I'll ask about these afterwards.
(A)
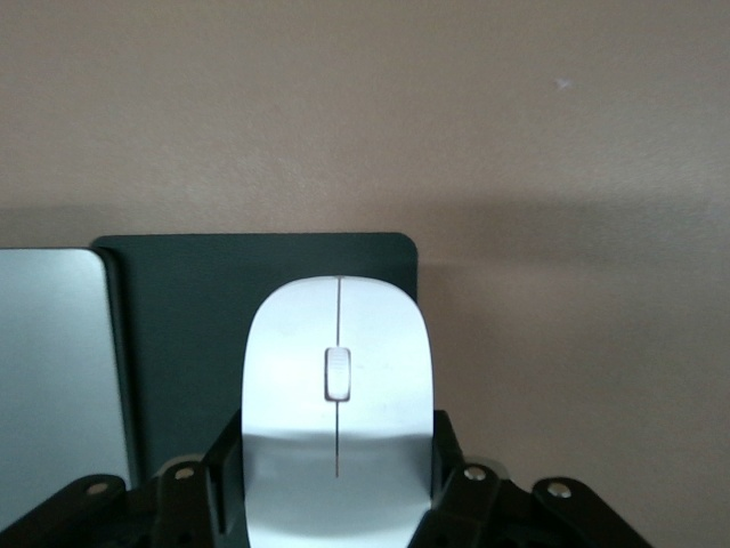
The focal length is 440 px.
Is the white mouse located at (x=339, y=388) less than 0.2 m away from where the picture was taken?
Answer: Yes.
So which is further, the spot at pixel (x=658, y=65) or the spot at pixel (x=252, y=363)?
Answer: spot at pixel (x=658, y=65)
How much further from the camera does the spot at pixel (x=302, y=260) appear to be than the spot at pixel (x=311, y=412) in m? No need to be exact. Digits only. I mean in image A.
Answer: 0.08
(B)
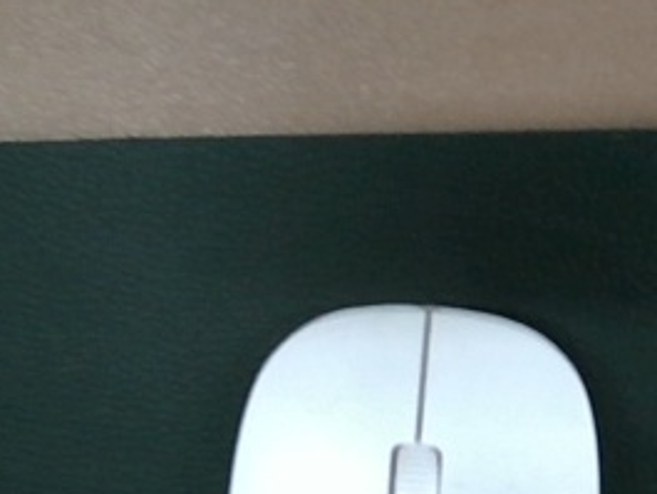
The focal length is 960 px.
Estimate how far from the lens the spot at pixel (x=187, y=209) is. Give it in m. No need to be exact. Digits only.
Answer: 0.16
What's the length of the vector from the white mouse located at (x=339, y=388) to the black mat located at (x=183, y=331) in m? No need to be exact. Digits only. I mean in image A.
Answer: 0.12
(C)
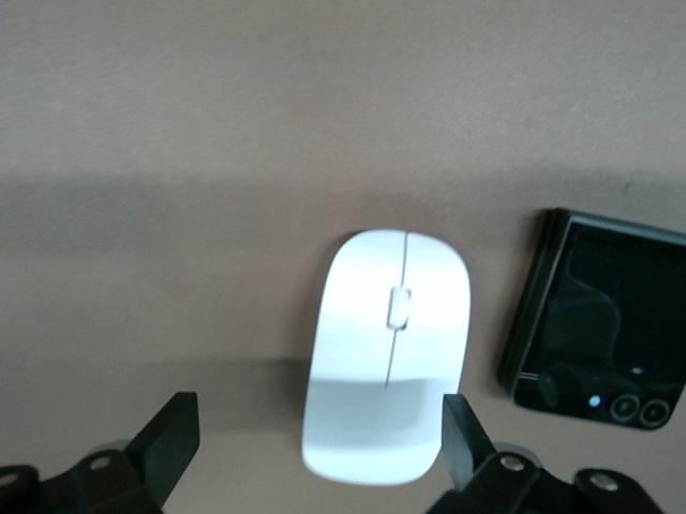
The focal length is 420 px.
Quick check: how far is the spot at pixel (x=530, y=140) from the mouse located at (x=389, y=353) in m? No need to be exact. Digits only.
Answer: 0.10
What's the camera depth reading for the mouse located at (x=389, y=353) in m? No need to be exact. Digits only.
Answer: 0.15
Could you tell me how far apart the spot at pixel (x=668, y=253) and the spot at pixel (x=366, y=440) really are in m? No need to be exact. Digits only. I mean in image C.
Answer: 0.13
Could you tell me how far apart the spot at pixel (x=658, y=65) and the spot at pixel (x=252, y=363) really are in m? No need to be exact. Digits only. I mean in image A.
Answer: 0.21
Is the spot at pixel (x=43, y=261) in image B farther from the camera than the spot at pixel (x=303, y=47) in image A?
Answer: No.
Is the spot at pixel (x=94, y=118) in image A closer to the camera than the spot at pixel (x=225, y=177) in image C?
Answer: No.
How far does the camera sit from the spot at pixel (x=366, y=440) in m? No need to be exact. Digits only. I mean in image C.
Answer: 0.16
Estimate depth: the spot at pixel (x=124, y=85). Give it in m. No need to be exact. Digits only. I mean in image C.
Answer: 0.15
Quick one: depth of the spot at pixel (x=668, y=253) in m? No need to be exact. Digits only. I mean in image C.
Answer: 0.15
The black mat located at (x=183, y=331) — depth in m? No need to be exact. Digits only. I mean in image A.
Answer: 0.22
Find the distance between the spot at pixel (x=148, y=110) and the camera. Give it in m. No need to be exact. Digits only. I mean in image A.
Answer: 0.20
